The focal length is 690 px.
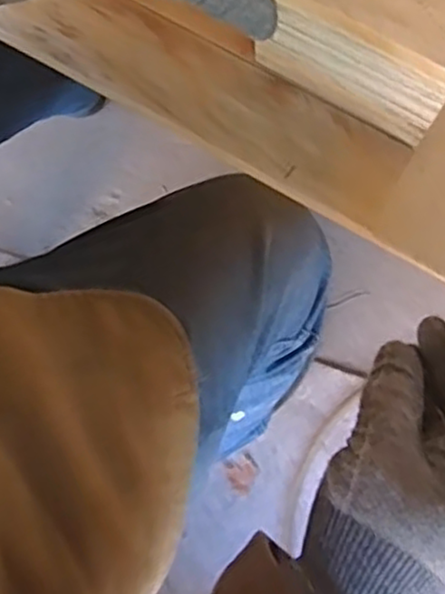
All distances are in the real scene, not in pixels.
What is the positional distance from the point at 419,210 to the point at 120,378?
224 millimetres

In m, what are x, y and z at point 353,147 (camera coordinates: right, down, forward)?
(0.082, -0.094, 0.421)

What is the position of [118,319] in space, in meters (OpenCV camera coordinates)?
(-0.069, 0.011, 0.494)

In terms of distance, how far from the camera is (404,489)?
318 millimetres

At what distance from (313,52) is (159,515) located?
0.303 m

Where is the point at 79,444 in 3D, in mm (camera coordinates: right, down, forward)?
(-84, 84, 456)

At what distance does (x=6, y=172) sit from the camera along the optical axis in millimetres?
1082

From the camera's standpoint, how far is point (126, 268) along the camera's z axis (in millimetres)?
531

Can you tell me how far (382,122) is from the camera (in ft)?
1.346

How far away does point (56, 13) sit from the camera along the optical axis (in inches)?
17.49

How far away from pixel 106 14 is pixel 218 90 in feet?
0.308

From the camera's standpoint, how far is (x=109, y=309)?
494mm

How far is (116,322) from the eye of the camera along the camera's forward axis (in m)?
0.493

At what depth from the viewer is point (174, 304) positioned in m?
0.523

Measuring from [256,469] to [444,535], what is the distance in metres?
0.710

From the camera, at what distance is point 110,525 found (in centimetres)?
45.2
